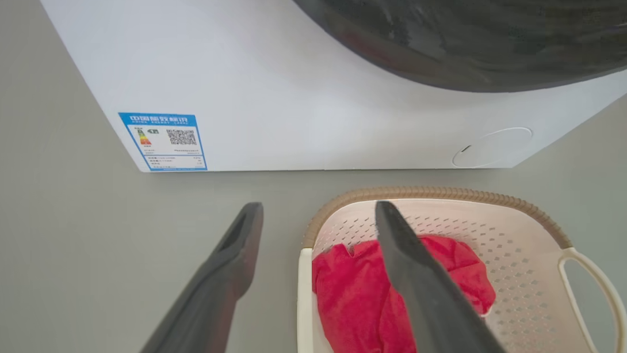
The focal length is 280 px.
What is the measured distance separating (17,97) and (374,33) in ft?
1.639

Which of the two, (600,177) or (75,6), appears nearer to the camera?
(75,6)

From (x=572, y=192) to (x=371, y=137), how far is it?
17.67 inches

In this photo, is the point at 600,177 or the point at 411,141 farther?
the point at 600,177

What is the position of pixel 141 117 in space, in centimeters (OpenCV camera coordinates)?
(-15.8, -5.4, 25.6)

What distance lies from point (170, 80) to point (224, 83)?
0.136 feet

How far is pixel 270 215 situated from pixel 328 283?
4.43 inches

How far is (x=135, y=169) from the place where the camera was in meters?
0.363

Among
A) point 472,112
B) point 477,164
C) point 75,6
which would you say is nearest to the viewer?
point 75,6

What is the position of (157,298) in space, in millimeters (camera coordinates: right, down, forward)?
(-167, 131, 303)

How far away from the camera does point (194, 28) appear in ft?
0.617

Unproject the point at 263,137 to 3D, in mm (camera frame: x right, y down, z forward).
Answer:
(-55, -43, 308)

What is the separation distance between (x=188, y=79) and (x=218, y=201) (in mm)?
176

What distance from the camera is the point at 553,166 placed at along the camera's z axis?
514 millimetres

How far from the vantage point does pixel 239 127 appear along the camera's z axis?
0.289 meters

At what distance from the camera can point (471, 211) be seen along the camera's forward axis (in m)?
0.297

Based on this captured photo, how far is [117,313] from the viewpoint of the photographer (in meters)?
0.290

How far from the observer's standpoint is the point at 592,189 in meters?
0.507

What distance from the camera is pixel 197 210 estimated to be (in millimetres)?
351

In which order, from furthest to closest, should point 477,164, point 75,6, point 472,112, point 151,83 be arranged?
1. point 477,164
2. point 472,112
3. point 151,83
4. point 75,6

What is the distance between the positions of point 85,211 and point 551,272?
1.758 ft

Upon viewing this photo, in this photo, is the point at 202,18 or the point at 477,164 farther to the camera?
the point at 477,164

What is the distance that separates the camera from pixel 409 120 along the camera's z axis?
0.313 m
